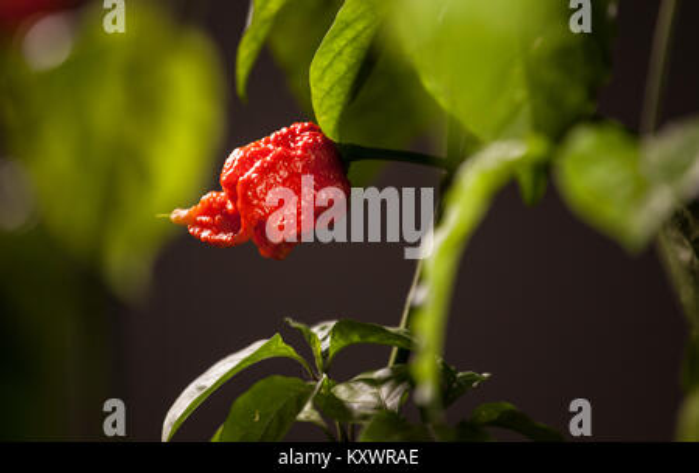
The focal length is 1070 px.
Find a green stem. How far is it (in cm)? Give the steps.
Pixel: (445, 182)
Edge pixels: (392, 365), (457, 123)
Span in pixels = sqrt((457 - 392)^2 + (365 - 123)^2) = 251 px
Physical span: about 7.5 cm
Depth = focal length * physical span / span in pixels = 1070 * 7.5 / 251 = 32.0 cm
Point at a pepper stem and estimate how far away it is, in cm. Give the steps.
Pixel: (389, 155)
Edge pixels: (337, 148), (448, 163)
Span in pixels = sqrt((448 - 337)^2 + (163 - 148)^2) = 112 px
Physical span: about 3.3 cm
Depth = focal length * physical span / span in pixels = 1070 * 3.3 / 112 = 31.5 cm
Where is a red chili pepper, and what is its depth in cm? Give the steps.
Pixel: (260, 182)
Edge pixels: (194, 236), (333, 143)
Span in pixels = sqrt((333 - 194)^2 + (236 - 143)^2) = 167 px
Physical span: about 4.9 cm
Depth = focal length * physical span / span in pixels = 1070 * 4.9 / 167 = 31.4 cm
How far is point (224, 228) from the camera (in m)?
0.32
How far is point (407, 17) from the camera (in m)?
0.23
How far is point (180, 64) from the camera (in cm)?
25.4
